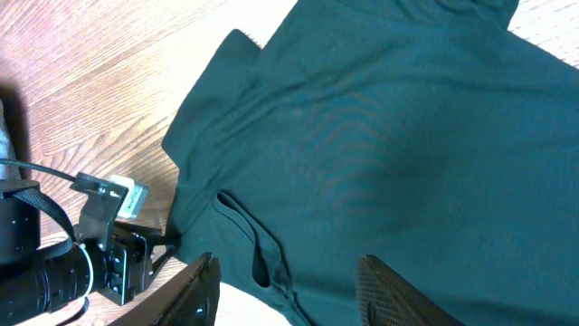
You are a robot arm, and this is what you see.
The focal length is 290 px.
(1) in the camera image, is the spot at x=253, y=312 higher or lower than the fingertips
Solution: The spot at x=253, y=312 is lower in the camera image.
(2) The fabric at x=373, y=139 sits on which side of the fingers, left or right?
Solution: Easy: right.
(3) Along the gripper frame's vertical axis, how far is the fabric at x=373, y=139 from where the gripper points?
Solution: You'd move 0.038 m down.
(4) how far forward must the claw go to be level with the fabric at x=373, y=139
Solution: Looks like 0.228 m.
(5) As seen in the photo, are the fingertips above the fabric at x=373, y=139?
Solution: No.
